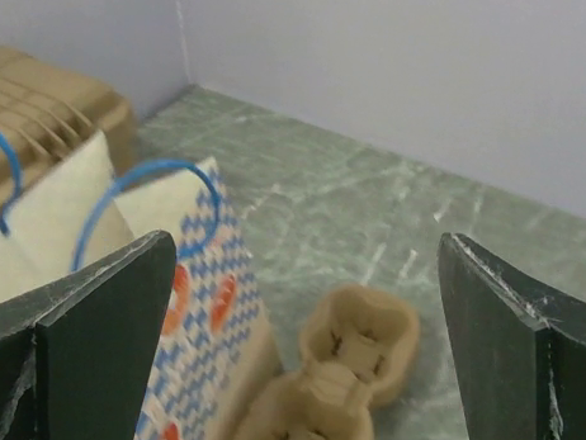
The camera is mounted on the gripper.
1. State the distance between the gripper fingertips and the bag near x=217, y=360. Tell me briefly.
It's 0.313 m.
